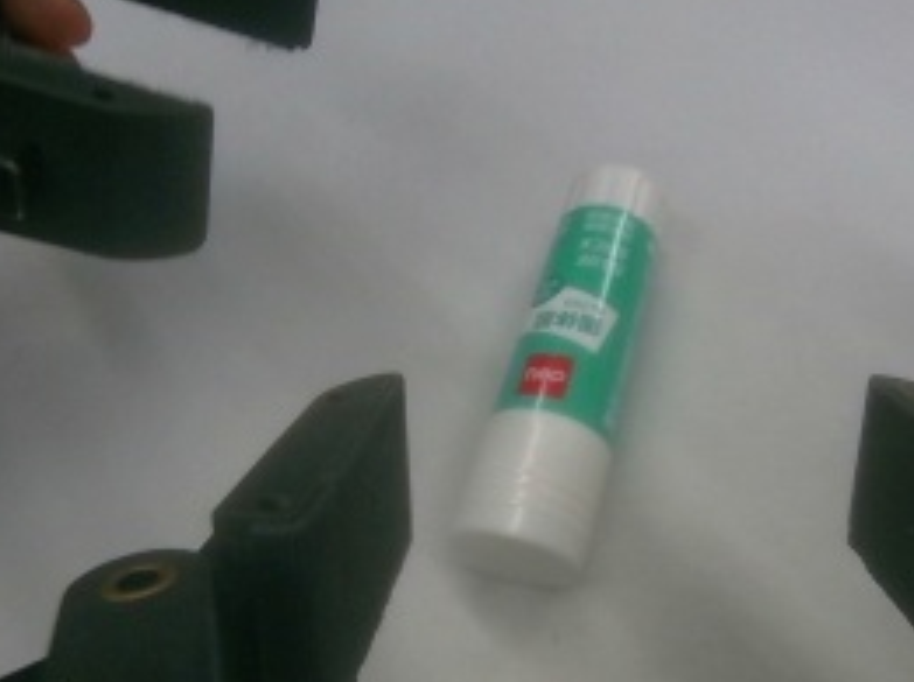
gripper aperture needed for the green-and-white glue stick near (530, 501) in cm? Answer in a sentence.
The physical width of the green-and-white glue stick near (530, 501) comes out to 2.2 centimetres.
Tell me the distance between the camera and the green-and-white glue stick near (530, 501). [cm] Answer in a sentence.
From the viewpoint of this photo, the green-and-white glue stick near (530, 501) is 13.4 centimetres away.
